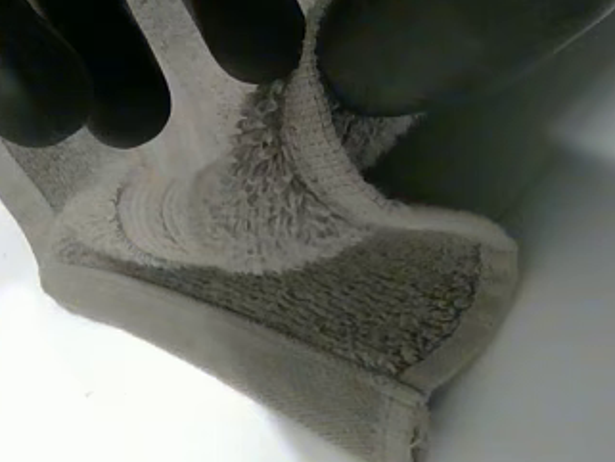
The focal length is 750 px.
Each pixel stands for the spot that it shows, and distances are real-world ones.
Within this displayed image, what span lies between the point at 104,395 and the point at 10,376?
3.24 inches

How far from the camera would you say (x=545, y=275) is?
0.156 meters

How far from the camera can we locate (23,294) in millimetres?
347

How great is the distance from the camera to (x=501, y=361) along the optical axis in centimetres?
15.3

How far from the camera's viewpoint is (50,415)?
0.265 m

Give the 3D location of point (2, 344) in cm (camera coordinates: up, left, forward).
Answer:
(-5.0, 13.6, 33.1)

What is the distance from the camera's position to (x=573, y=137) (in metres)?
0.169

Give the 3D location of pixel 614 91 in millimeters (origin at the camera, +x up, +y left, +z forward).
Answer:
(31, -68, 169)

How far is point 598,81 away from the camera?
174 mm

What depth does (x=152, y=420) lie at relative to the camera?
0.222 m

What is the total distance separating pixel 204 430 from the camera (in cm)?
20.4

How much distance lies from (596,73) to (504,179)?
3.2 centimetres

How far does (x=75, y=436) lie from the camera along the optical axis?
247 millimetres

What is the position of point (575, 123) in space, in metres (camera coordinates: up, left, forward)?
(0.024, -0.060, 0.171)
